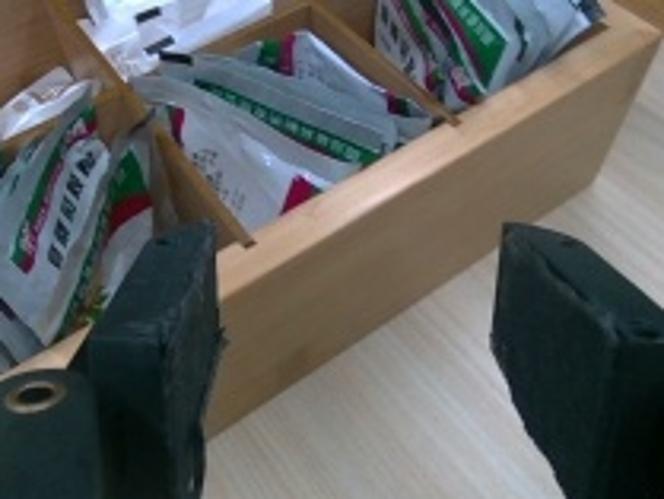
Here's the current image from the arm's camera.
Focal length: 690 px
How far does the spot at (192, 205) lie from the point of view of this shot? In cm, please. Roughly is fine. Around 19 cm.
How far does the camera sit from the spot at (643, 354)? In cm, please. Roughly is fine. Around 7 cm.
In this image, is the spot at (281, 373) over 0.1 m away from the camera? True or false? True.
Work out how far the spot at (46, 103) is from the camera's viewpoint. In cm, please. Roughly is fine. Around 22 cm.
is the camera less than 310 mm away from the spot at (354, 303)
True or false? True.
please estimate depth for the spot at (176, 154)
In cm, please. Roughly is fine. Around 19 cm.
